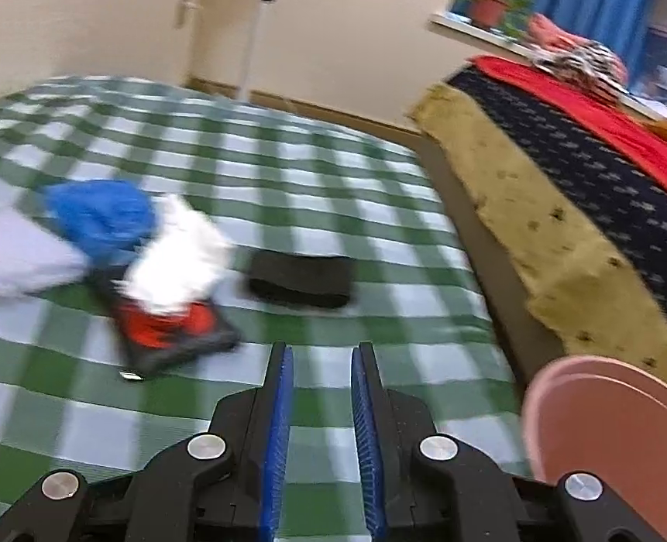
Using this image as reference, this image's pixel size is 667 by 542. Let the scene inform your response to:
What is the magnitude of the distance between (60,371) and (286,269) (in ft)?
0.485

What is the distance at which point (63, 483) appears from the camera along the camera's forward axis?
65 millimetres

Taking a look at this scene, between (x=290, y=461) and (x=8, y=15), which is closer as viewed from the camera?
(x=290, y=461)

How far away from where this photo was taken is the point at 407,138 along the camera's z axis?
5.305 ft

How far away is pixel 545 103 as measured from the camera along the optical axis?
0.707 meters

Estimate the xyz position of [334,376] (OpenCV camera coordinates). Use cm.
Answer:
(0.1, 5.6, 25.0)

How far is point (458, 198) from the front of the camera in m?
0.934

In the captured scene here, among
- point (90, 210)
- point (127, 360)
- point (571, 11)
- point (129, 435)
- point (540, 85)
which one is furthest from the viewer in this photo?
point (571, 11)

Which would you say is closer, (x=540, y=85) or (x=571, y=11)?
(x=540, y=85)

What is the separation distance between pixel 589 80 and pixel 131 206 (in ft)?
3.152

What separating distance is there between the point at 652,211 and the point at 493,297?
33.1 centimetres

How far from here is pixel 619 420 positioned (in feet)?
1.168

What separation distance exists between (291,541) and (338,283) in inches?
6.45

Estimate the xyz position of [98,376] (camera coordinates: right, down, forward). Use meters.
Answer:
(-0.110, 0.051, 0.203)

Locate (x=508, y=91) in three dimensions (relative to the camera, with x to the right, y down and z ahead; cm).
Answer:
(33.7, -33.8, 82.4)

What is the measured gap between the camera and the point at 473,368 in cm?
27.2

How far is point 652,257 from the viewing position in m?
0.426

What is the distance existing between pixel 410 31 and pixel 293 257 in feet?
4.574

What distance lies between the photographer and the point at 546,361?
57.2cm

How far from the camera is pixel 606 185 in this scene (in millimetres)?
522

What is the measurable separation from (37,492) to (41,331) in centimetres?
17.6

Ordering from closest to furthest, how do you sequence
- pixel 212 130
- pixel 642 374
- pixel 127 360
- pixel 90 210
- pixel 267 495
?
pixel 267 495, pixel 127 360, pixel 90 210, pixel 642 374, pixel 212 130

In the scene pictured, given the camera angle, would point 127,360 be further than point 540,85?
No
